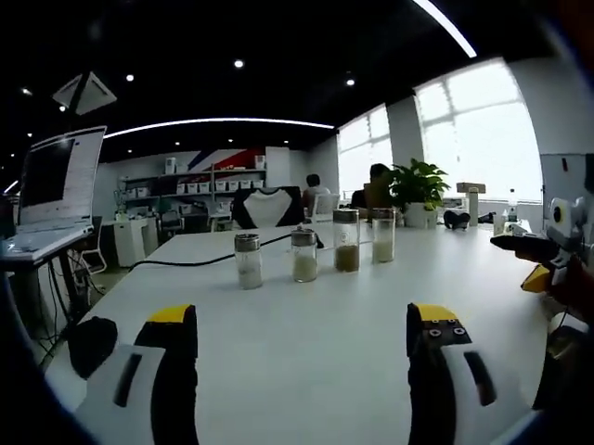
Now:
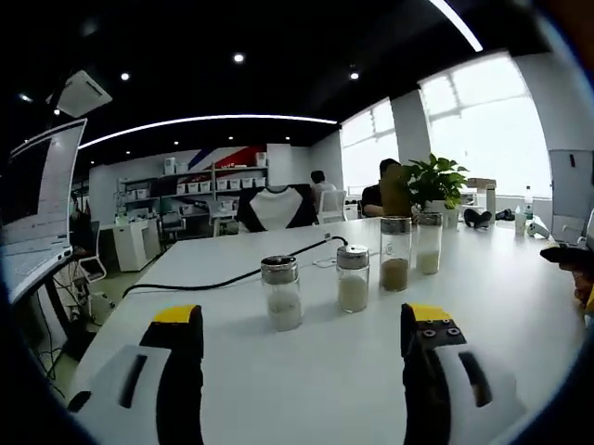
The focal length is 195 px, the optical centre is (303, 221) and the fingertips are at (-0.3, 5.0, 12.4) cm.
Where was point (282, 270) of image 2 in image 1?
[247, 241]
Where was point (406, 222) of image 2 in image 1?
[353, 214]
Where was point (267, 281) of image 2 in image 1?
[237, 250]
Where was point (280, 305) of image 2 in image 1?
[246, 269]
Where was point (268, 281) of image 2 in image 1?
[238, 249]
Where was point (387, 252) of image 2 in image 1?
[341, 239]
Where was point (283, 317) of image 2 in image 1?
[248, 278]
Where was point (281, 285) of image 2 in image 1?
[248, 252]
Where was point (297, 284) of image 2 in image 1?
[260, 253]
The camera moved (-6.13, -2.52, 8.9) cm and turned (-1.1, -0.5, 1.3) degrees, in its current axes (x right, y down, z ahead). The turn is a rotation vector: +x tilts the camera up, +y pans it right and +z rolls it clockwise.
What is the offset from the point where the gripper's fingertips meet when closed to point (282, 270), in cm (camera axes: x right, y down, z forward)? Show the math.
In image 1: (247, 241)
Lens distortion: small
Corrected for the turn = (247, 241) rotated by (1.1, 0.5, -1.3) degrees = (249, 238)
Shift in x = 249 − 282 = -33 px
Pixels from centre = 249 − 303 = -54 px
Depth = (focal length × move right − pixels from centre × move ahead) ÷ shift = (195 × (-6.13) − (-54) × 8.9) ÷ (-33) = (-1195.35 − (-480.6)) ÷ (-33) = -714.75 ÷ (-33) = 21.7 cm
Right of the camera = (x − centre x) × depth ÷ focal length = (282 − 303) × 21.7 ÷ 195 = -2.3 cm
Down from the camera = (y − centre y) × depth ÷ focal length = (270 − 221) × 21.7 ÷ 195 = 5.5 cm
From the fingertips = (right, down, depth) − fingertips = (-2.3, 5.5, 21.7) − (-0.3, 5.0, 12.4) = (-2.0, 0.5, 9.3) cm
Would the fingertips close on that exact spot? no
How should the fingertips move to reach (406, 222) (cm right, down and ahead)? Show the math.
In image 1: (353, 214)
Lens distortion: too large to triangulate
Depth ≈ 27.7 cm
Right of the camera ≈ 16.1 cm
Down from the camera ≈ 0.2 cm
From the fingertips = (right, down, depth) − fingertips = (16.1, 0.2, 27.7) − (-0.3, 5.0, 12.4) = (16.4, -4.8, 15.3) cm
Would the fingertips close on that exact spot? no
